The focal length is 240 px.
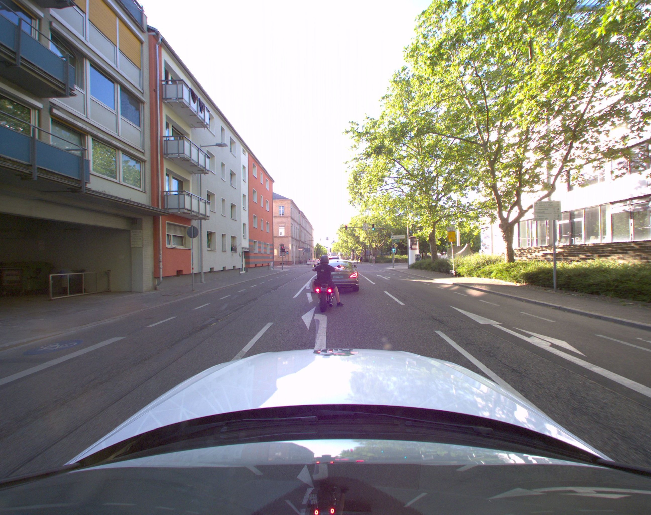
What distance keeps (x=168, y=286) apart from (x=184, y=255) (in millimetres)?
1964

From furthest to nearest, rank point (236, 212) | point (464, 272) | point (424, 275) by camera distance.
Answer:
1. point (236, 212)
2. point (424, 275)
3. point (464, 272)

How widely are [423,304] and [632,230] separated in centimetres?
2202

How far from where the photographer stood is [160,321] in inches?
250

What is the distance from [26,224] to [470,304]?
18718mm

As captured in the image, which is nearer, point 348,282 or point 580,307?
point 580,307

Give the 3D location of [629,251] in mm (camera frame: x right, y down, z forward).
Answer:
(16510, -250, 13418)

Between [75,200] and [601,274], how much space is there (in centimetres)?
1826

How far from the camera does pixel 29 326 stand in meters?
6.00

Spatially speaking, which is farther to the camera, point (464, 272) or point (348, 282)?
point (464, 272)

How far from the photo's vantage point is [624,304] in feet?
22.9

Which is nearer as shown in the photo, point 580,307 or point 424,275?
point 580,307

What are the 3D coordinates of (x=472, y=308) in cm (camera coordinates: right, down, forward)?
(421, 153, 721)

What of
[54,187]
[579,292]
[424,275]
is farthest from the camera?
[424,275]

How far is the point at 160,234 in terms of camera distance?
11817 millimetres

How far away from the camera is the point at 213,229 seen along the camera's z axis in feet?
56.9

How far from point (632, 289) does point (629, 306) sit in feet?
3.13

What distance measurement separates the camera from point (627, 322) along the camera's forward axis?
5594 millimetres

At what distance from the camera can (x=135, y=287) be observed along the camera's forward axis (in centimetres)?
1115

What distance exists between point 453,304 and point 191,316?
7.90 m

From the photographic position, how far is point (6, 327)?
227 inches

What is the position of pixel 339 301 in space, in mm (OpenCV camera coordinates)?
(314, 1403, 7704)

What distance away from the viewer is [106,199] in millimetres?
8348
